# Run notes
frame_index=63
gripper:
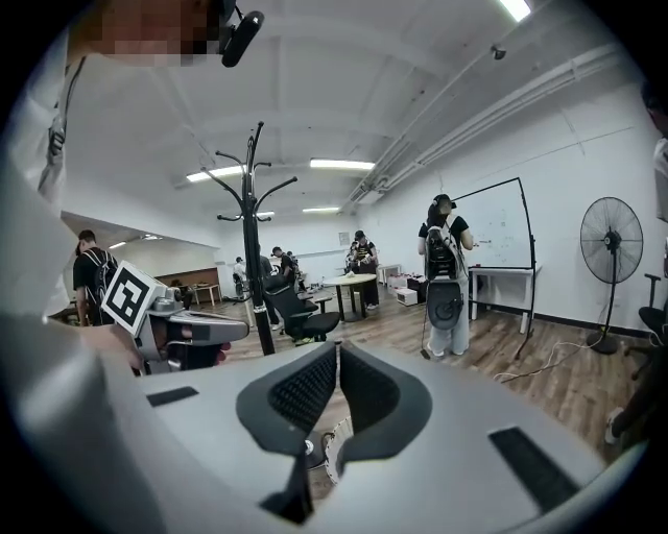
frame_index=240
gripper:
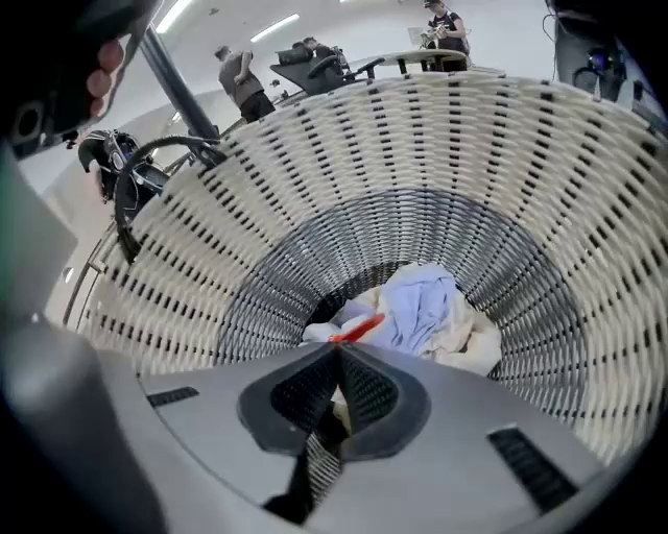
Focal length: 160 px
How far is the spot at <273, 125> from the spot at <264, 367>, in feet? 0.7 feet
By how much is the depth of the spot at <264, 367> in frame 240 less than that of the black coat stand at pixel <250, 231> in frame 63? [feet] 1.6 feet
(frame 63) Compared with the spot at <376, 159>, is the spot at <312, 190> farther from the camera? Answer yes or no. yes
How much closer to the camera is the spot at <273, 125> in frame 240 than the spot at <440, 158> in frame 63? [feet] 7.7 feet
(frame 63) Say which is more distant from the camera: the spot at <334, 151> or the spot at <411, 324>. the spot at <334, 151>
